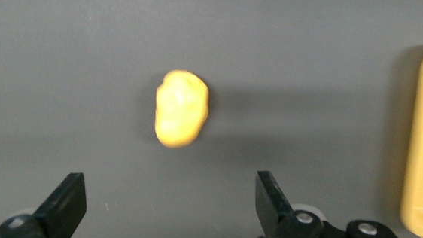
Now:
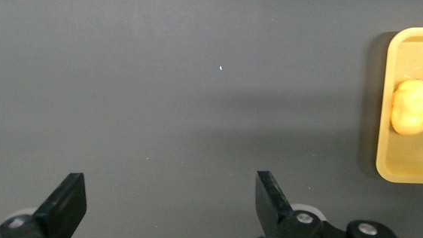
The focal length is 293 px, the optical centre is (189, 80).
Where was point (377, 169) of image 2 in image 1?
[407, 223]
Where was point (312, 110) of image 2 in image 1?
[324, 145]
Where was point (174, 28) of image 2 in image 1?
[143, 35]
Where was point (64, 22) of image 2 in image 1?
out of view
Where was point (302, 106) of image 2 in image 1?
[312, 140]
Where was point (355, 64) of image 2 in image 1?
[380, 86]
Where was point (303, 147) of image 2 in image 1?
[311, 192]
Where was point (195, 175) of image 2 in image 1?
[170, 229]
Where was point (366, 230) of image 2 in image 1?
on the gripper
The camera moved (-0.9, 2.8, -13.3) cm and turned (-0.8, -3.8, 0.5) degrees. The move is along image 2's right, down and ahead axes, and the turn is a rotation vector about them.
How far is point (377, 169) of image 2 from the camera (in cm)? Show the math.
Same point in image 1: (407, 223)
Lens distortion: small
Corrected for the turn = (407, 223) rotated by (0.8, 3.8, -0.5) degrees = (438, 223)
Shift in x = 438 - 377 = 61 px
Pixels from centre = 438 - 189 = 249 px
Depth = (focal length * move right - pixels from centre * move ahead) / shift = (293 * (-0.9) - 249 * (-13.3)) / 61 = (-263.7 - (-3311.7)) / 61 = 3048 / 61 = 50.0 cm
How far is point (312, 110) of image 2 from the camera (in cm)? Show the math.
Same point in image 1: (324, 145)
Lens distortion: small
Corrected for the turn = (324, 145) rotated by (0.8, 3.8, -0.5) degrees = (348, 142)
Shift in x = 348 - 312 = 36 px
Pixels from centre = 348 - 189 = 159 px
Depth = (focal length * move right - pixels from centre * move ahead) / shift = (293 * (-0.9) - 159 * (-13.3)) / 36 = (-263.7 - (-2114.7)) / 36 = 1851 / 36 = 51.4 cm
